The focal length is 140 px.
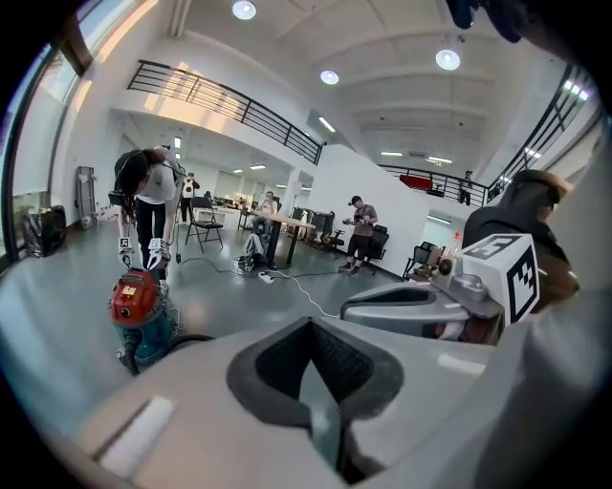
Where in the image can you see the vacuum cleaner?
[141,307]

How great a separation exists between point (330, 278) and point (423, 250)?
1871 mm

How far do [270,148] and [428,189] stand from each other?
541.3 cm

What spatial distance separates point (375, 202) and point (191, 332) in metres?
4.360

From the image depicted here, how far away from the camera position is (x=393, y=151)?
6283 mm

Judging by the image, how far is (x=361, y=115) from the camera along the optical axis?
4896mm

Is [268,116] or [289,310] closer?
[289,310]

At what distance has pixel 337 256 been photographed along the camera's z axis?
3960 mm

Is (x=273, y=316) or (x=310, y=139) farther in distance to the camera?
(x=310, y=139)

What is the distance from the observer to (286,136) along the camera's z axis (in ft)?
12.825

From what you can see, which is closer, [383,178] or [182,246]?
[182,246]

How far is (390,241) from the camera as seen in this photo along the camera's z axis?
3496 millimetres

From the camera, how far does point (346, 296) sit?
75.08 inches

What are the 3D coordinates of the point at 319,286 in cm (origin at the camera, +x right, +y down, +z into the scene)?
(16.6, 58.1, 201.9)

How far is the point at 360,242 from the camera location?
9.505ft

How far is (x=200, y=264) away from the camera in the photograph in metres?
1.592

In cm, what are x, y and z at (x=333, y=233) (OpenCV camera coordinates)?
(77.3, -37.5, 441.0)

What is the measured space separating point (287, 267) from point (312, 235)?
2172mm
